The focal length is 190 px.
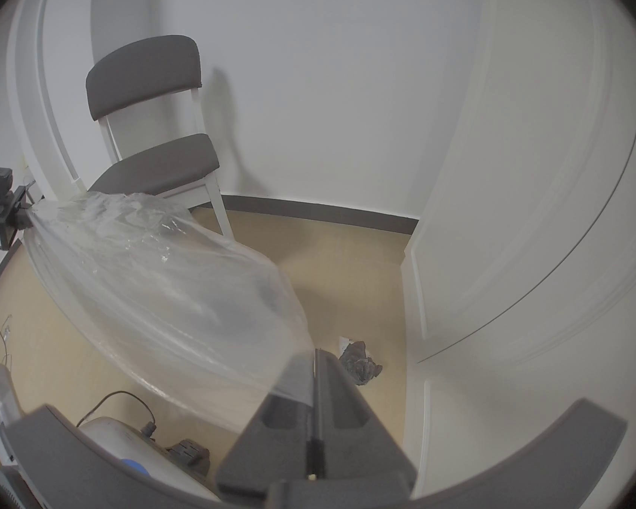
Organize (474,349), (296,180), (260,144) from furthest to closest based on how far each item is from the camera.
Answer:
(296,180), (260,144), (474,349)

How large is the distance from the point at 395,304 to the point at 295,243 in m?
0.45

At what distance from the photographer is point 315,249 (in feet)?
2.57

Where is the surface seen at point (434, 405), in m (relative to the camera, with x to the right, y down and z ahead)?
(0.233, 0.299, 0.293)

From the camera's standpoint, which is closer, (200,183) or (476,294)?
(476,294)

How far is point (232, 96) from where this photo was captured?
543 millimetres

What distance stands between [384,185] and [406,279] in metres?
0.37

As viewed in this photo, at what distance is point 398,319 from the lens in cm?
59.5

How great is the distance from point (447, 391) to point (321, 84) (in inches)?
33.46

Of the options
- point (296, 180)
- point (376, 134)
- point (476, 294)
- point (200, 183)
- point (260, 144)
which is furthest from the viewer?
point (296, 180)

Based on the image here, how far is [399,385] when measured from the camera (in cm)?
46.3

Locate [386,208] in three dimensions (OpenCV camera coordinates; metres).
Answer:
(0.294, -0.197, 0.801)

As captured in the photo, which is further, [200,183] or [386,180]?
[386,180]

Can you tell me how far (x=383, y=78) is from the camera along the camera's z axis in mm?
451

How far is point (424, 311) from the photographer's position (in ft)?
1.45

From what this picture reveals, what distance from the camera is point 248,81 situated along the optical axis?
0.50 m

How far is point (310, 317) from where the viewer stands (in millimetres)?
593

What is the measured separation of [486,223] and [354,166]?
0.53 metres

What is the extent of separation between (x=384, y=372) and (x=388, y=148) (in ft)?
2.37

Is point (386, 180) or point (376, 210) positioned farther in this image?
point (376, 210)

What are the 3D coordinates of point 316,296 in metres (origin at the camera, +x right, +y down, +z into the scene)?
(-0.005, 0.140, 0.645)

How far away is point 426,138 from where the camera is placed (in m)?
0.56

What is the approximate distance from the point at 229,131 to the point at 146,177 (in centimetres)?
47.7
